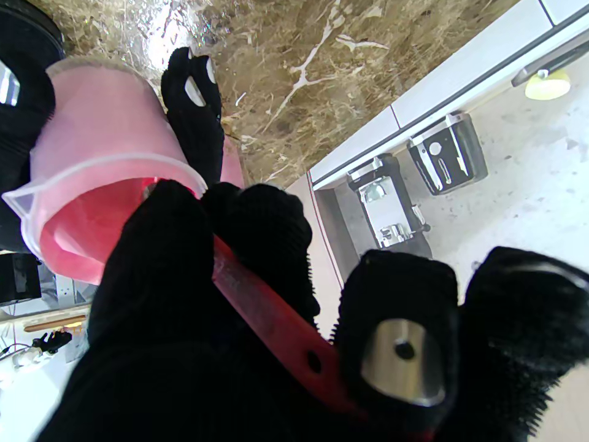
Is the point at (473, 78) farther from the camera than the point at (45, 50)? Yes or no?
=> Yes
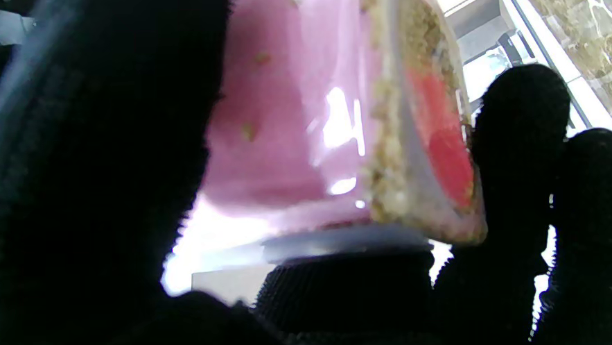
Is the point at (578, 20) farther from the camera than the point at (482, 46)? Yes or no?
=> No
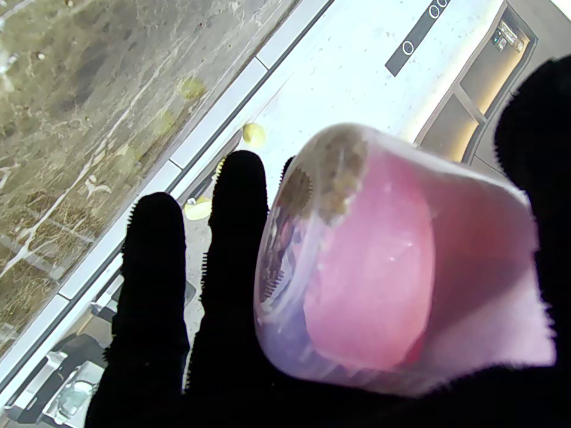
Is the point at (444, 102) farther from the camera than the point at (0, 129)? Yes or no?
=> Yes
